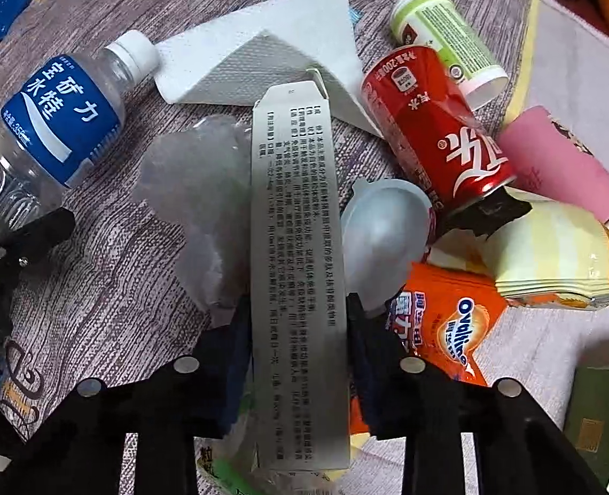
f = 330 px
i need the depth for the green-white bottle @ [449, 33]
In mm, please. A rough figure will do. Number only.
164
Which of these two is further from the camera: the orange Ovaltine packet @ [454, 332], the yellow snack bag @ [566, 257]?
orange Ovaltine packet
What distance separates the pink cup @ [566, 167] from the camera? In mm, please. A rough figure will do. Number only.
132
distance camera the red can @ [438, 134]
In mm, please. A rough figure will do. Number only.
144
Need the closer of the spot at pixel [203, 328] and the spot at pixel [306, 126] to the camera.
spot at pixel [306, 126]
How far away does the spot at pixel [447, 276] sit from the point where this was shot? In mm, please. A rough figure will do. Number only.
131
